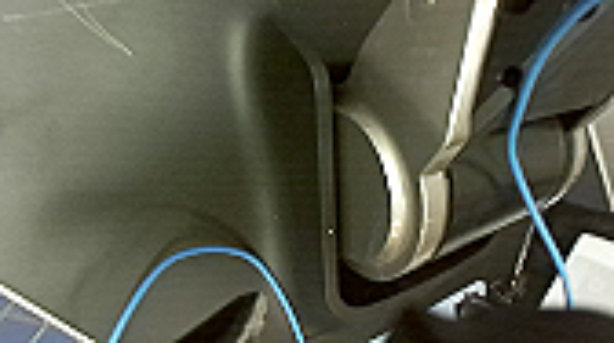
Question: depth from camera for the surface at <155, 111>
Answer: 18.8 centimeters

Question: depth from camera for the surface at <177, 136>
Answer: 19.5 centimeters

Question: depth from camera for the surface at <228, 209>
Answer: 21.4 centimeters

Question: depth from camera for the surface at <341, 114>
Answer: 19.2 centimeters

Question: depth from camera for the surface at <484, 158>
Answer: 18.1 centimeters

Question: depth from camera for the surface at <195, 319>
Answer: 20.9 centimeters

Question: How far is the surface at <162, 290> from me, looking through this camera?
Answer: 19.7 centimeters

